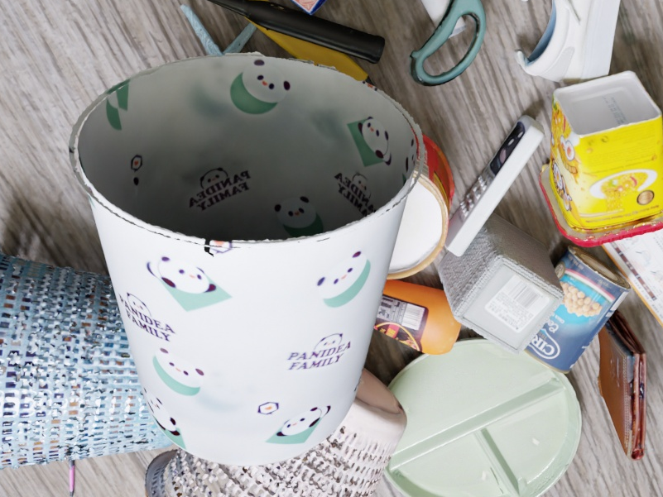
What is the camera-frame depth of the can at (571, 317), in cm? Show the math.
Opposite edges: (603, 264), (536, 358)
Real span across the view ≈ 11.8 cm
Span in the image = √((603 - 536)² + (358 - 264)²) = 115 px
Focal length ≈ 760 px
Distance = focal length · real span / span in the image = 760 · 11.8 / 115 = 78.0 cm
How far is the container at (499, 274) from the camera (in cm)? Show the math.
Opposite edges: (444, 253), (541, 328)
Real span across the view ≈ 11.9 cm
Span in the image = √((541 - 444)² + (328 - 253)²) = 123 px
Distance = focal length · real span / span in the image = 760 · 11.9 / 123 = 73.5 cm
